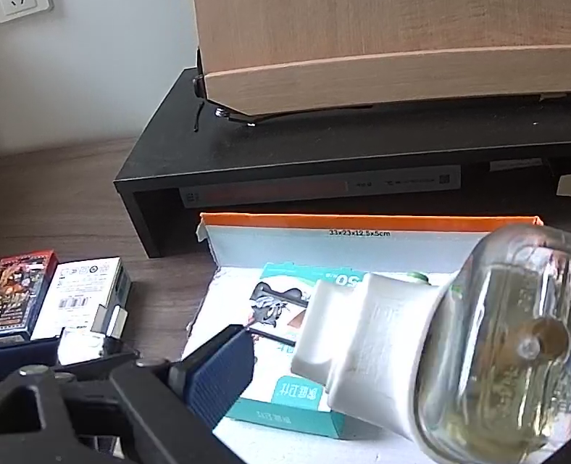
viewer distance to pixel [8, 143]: 65 centimeters
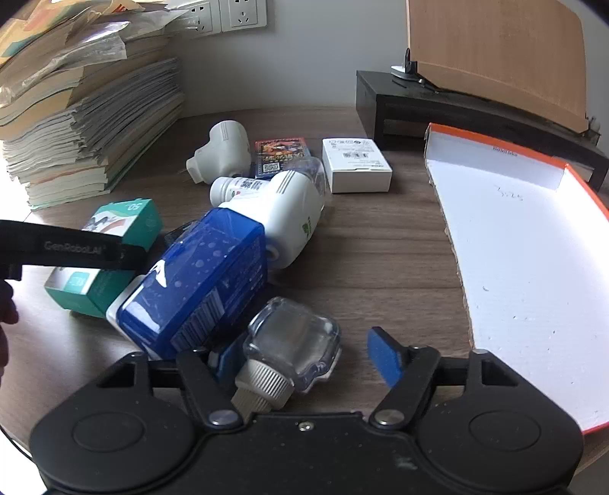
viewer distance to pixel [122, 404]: 5 centimeters
